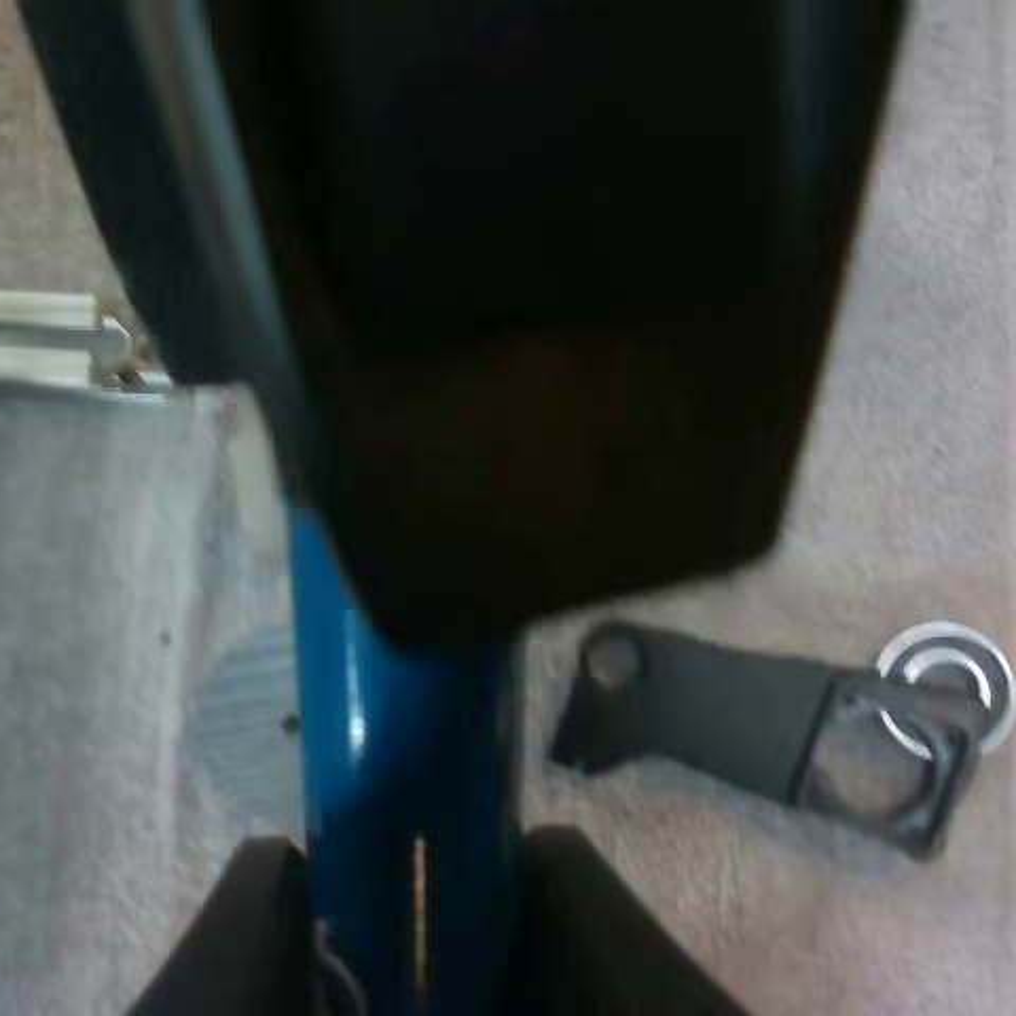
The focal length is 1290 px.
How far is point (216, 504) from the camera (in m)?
0.360
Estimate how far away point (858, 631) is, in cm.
31.9
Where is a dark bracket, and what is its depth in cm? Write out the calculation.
Pixel: (735, 714)
Endpoints: (754, 792), (788, 659)
Size in the image = √((788 - 754)² + (792 - 659)²) = 137 px
Actual size ≈ 3.3 cm
Depth = focal length · actual size / size in the image = 1290 · 3.3 / 137 = 31.1 cm
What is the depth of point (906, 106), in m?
0.328
